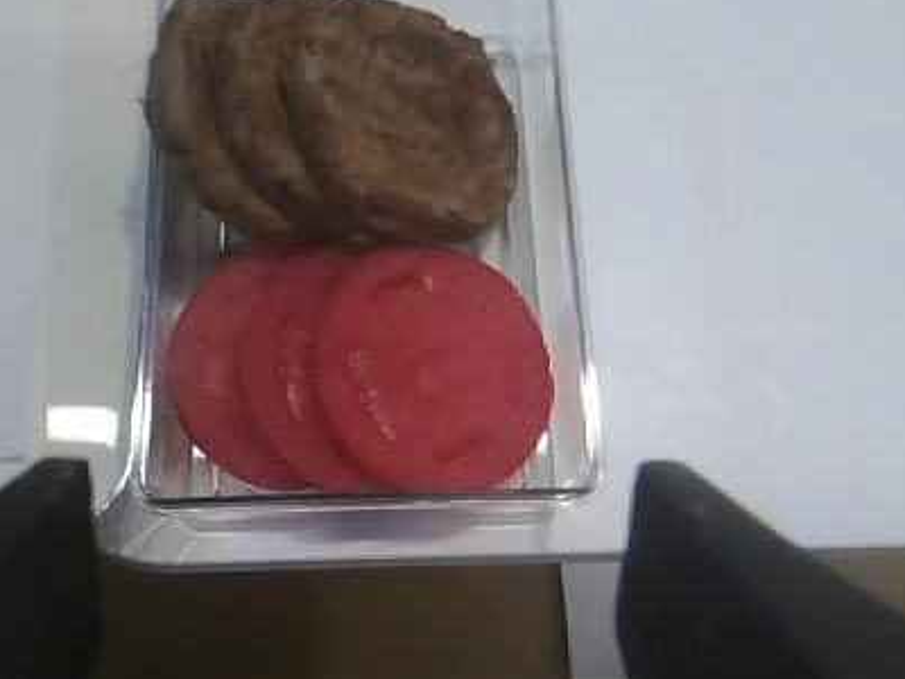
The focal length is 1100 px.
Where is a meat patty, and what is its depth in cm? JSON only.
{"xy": [401, 121], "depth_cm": 35.9}
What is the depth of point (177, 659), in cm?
110.8
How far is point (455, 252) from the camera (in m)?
0.365
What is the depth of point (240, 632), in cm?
111.7
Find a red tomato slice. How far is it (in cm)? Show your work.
Position in the image: (433, 365)
Opposite edges: (434, 250), (434, 487)
Apparent size = 487 - 250 = 237 px
Real size ≈ 7.9 cm
Distance = focal length × real size / apparent size = 1100 × 7.9 / 237 = 36.7 cm
